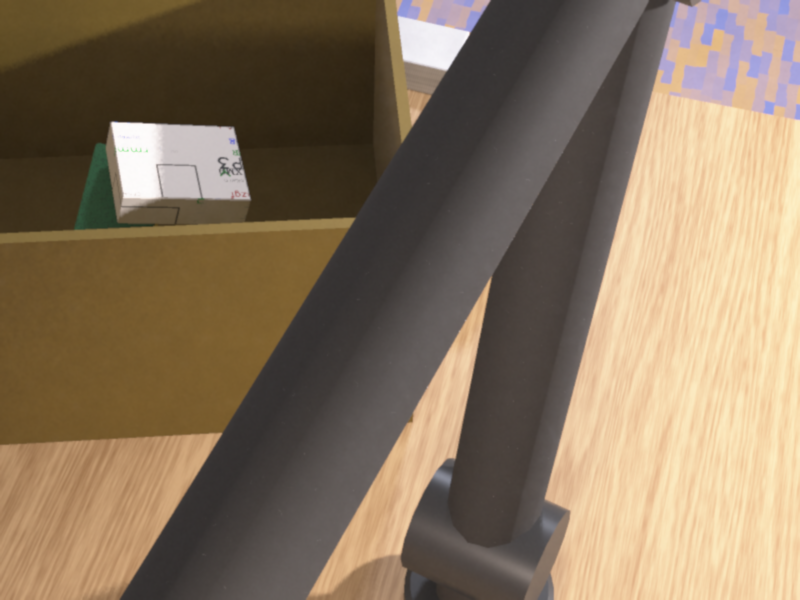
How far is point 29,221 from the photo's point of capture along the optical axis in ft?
4.04

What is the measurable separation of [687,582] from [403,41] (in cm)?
55.7

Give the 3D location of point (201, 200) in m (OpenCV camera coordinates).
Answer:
(-0.140, -0.070, 1.056)

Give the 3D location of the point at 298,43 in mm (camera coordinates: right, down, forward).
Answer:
(-82, -206, 1204)

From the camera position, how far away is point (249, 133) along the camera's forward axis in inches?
50.24

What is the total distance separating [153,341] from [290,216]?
0.845 ft

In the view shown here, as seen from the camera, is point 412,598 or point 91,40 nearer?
point 412,598

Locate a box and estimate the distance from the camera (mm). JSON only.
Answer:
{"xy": [176, 174], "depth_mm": 1064}

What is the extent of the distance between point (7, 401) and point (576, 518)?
1.350 ft

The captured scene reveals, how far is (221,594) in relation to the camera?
1.692 ft

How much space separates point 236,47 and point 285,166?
0.12m

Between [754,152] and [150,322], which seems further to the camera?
[754,152]

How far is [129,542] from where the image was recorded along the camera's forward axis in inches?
41.21

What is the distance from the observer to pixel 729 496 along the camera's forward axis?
1.08 metres

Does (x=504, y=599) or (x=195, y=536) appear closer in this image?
(x=195, y=536)

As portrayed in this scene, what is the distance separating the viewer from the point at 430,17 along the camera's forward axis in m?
2.59

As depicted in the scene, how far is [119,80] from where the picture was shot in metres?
1.22

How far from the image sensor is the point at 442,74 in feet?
4.33
